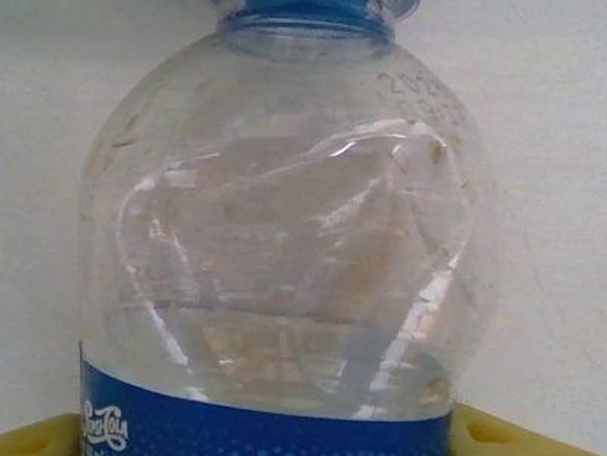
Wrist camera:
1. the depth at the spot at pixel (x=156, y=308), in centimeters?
I'd estimate 7.0 cm.
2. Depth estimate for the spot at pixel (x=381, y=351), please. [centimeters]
The depth is 7.1 cm.
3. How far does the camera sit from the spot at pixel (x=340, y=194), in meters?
About 0.080 m from the camera.
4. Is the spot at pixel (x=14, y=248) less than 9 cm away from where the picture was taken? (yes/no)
no
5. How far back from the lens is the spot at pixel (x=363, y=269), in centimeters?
7.5 cm or so.
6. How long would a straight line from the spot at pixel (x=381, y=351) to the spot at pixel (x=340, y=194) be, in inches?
Around 0.8 in, point to point.
